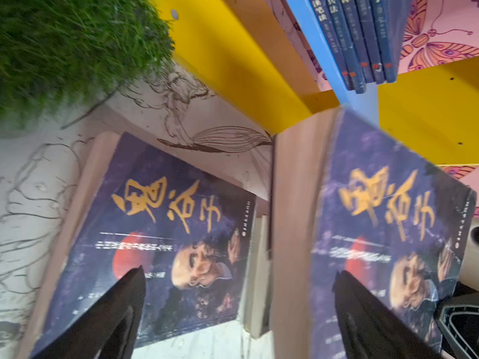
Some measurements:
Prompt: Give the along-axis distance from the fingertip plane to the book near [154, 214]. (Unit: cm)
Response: Roughly 9 cm ahead of the tips.

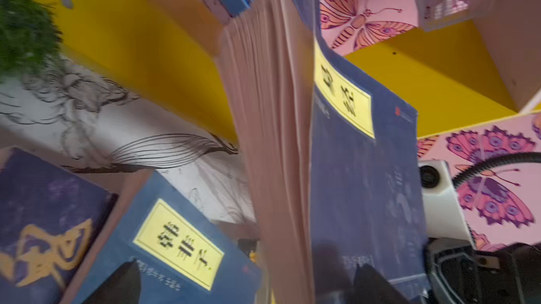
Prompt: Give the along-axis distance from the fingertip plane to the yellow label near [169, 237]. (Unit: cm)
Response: Roughly 8 cm ahead of the tips.

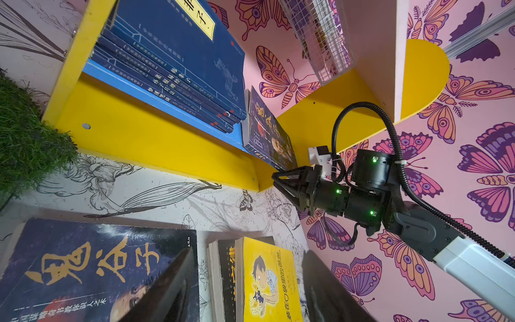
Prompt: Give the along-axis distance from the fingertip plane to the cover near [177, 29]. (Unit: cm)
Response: Roughly 19 cm ahead of the tips.

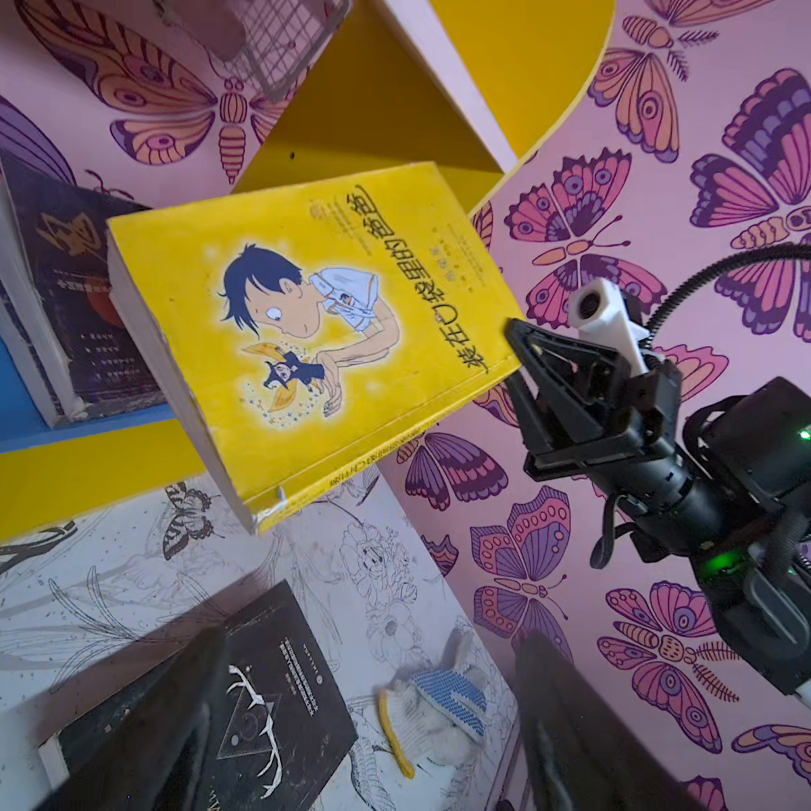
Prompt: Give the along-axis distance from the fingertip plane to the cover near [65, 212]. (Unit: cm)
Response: Roughly 25 cm ahead of the tips.

